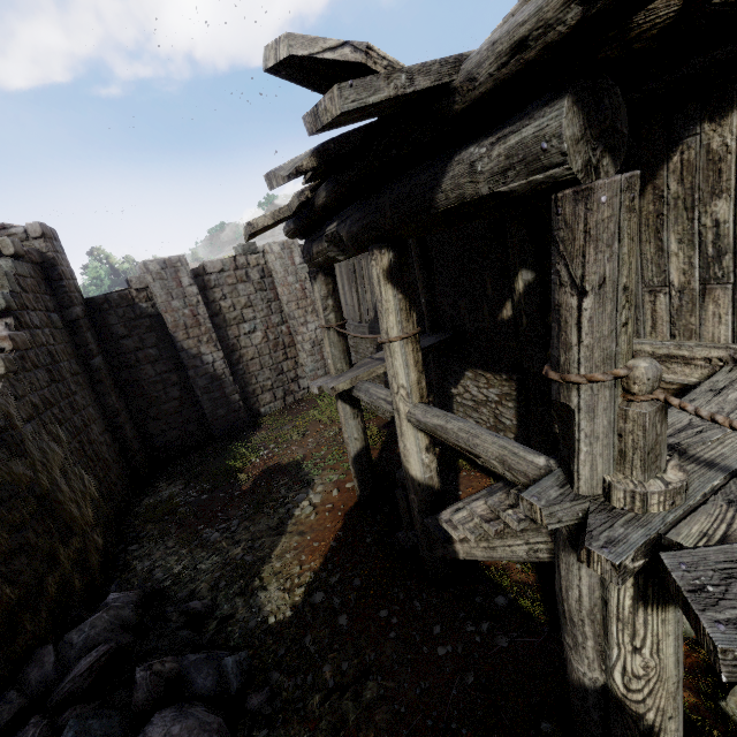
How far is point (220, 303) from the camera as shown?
13312 mm

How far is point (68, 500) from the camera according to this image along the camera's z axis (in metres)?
6.77

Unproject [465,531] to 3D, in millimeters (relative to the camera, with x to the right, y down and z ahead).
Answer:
(941, 1575, 3562)

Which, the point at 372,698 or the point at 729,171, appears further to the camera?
the point at 372,698

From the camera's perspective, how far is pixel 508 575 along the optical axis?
462 cm

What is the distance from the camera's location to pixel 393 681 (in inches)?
155

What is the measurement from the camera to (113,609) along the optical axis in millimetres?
5066

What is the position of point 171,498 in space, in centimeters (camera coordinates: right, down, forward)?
(-496, 325, 925)

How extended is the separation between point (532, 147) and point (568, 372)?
4.18 feet

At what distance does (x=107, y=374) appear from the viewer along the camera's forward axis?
10805 mm

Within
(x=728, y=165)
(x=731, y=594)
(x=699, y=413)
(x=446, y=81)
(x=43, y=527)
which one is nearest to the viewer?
(x=731, y=594)

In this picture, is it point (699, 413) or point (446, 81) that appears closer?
point (699, 413)

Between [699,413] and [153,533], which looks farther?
[153,533]

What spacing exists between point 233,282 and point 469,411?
33.8 ft

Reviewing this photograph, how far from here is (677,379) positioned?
11.9 ft

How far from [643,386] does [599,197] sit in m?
1.02

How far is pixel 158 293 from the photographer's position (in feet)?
38.5

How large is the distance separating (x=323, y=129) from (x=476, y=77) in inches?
35.9

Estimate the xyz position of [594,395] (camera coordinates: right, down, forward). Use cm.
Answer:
(128, 15, 209)

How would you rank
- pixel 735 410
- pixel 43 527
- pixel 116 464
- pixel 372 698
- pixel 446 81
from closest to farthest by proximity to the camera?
1. pixel 446 81
2. pixel 735 410
3. pixel 372 698
4. pixel 43 527
5. pixel 116 464

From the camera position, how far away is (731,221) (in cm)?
304

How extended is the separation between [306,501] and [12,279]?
25.4 ft

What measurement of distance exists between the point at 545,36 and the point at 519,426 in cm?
510
